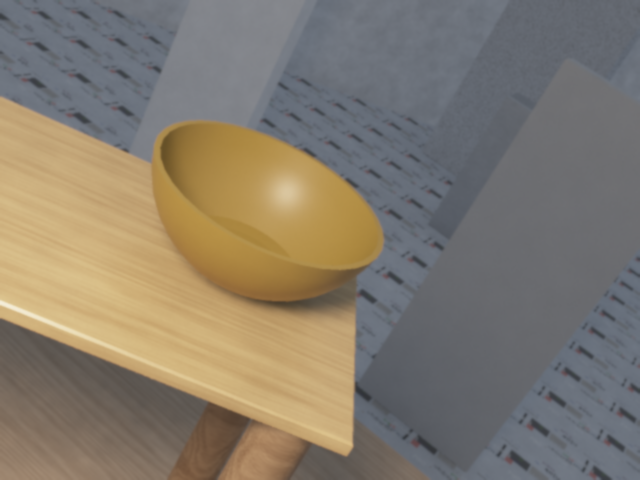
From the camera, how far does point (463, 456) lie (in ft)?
6.29

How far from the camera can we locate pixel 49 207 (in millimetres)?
406

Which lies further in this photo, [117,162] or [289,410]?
[117,162]

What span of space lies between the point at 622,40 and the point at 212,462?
9.447 ft

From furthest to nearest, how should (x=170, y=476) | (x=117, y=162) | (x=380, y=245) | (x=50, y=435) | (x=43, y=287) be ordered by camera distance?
(x=50, y=435), (x=170, y=476), (x=117, y=162), (x=380, y=245), (x=43, y=287)

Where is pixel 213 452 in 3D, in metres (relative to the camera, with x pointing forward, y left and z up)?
(0.546, 0.067, -0.134)

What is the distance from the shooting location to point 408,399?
6.393 ft

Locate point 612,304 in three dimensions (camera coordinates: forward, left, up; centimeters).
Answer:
(311.6, -105.3, -23.2)

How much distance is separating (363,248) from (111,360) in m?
0.14

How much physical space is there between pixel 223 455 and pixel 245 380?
201 millimetres

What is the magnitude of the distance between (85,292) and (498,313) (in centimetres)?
151.1

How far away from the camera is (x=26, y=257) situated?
14.51 inches

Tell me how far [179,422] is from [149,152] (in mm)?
1713

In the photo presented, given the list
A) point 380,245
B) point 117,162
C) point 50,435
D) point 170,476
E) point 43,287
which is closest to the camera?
point 43,287

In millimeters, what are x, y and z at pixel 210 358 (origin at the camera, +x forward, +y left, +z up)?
(369, 47, -51)

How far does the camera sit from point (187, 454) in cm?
55.6

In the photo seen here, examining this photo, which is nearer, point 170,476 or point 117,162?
point 117,162

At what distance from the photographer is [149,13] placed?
10.868ft

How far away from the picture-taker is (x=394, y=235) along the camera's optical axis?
9.064 feet

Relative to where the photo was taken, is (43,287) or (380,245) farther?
(380,245)

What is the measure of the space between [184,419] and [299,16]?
1.49 m

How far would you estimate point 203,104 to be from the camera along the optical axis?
2.21 metres

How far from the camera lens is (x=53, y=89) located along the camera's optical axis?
252.6cm
